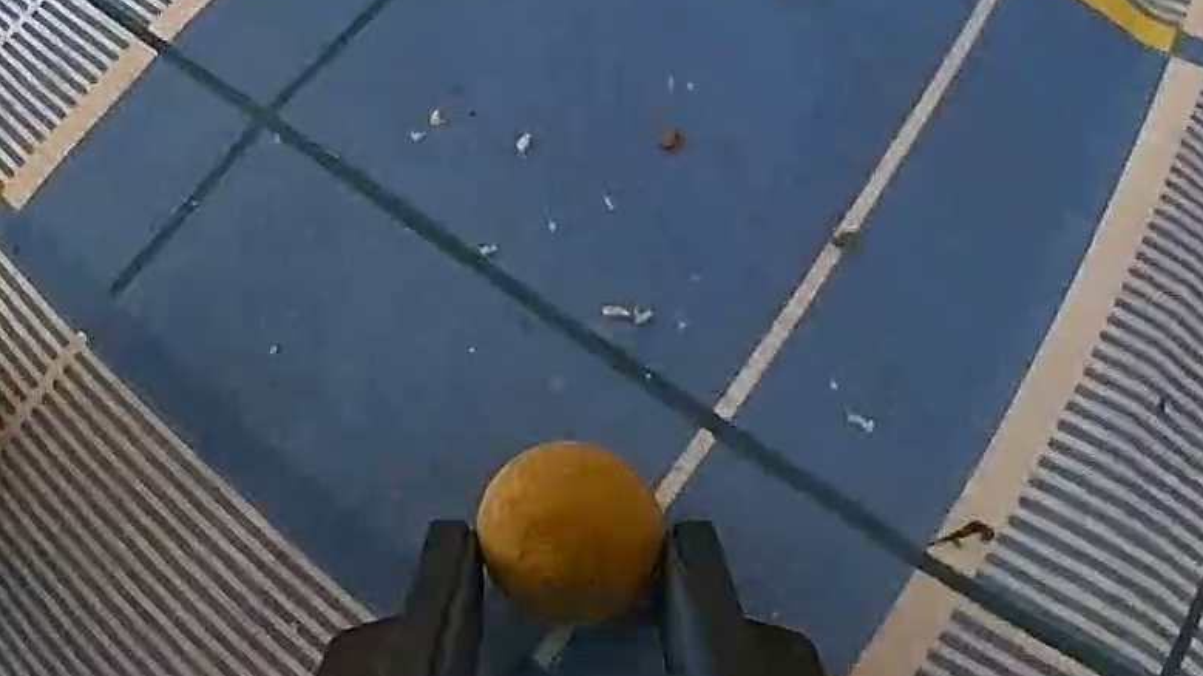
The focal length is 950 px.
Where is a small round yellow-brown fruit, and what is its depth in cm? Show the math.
Position in the image: (567, 516)
Edge pixels: (503, 466), (635, 598)
Span in the image = sqrt((635 - 503)^2 + (598 - 466)^2) = 187 px
Actual span: about 2.3 cm
Distance from the camera = focal length * actual span / span in the image = 950 * 2.3 / 187 = 11.7 cm
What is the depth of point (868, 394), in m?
0.133
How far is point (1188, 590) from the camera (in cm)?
11.4
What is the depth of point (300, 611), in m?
0.129
